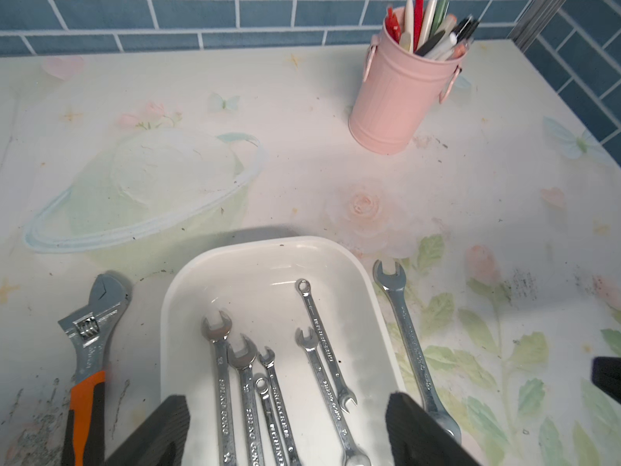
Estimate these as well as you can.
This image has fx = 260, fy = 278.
depth reading for the storage box near (180, 291) (mm) = 188
Distance (the orange-handled adjustable wrench near (91, 342), the storage box near (180, 291)) (mm) = 102
the orange-handled adjustable wrench near (91, 342) camera range (mm) = 204
larger camera distance pixel (165, 132) or pixel (415, 407) = pixel (165, 132)
distance pixel (415, 407) to pixel (188, 388) (mm) = 192
pixel (54, 271) distance from viewpoint (mm) = 230
